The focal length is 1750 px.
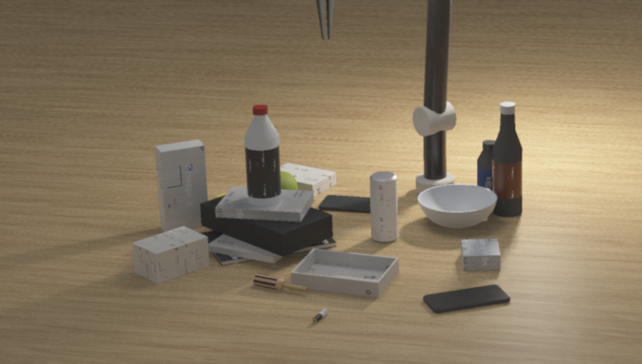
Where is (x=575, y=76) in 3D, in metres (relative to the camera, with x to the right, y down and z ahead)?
(0.645, -0.265, 4.443)

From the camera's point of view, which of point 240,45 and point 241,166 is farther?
point 240,45

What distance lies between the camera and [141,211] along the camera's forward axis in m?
3.660

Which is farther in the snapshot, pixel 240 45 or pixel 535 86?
pixel 240 45

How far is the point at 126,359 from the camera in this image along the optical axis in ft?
9.861

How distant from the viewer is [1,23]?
5.141 meters

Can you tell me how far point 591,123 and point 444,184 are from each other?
591 mm

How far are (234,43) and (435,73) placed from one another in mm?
1356

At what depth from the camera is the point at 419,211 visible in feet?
11.824

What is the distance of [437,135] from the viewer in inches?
143.36

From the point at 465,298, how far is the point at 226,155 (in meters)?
0.972

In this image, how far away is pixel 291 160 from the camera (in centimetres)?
392.7

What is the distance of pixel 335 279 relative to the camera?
10.595 feet

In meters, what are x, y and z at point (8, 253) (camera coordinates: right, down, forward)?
(-0.618, 0.141, 3.470)

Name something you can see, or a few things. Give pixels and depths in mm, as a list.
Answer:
- book [278,211]: 3387 mm
- tray [345,272]: 3315 mm

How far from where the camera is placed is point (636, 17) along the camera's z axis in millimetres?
4958

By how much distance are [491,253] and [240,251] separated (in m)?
0.483

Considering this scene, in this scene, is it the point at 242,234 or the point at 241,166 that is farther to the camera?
the point at 241,166
